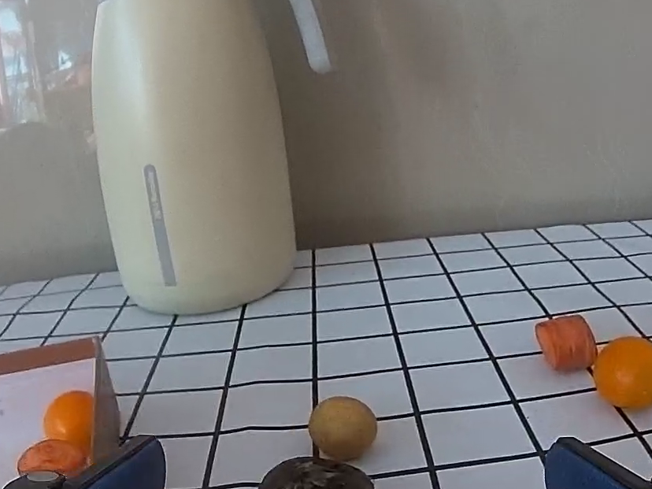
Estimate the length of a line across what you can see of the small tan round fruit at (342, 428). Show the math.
True size: about 2.9 cm
Opposite edges: (309, 418), (374, 439)
Apparent size = sqrt((374 - 309)^2 + (439 - 418)^2) = 68 px
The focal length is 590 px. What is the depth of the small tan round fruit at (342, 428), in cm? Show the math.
Distance from the camera = focal length * true size / apparent size = 590 * 2.9 / 68 = 25.2 cm
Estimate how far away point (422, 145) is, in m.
0.498
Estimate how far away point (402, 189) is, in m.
0.512
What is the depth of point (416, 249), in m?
0.475
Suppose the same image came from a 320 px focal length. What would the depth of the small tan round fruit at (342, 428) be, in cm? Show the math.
Distance from the camera = focal length * true size / apparent size = 320 * 2.9 / 68 = 13.6 cm
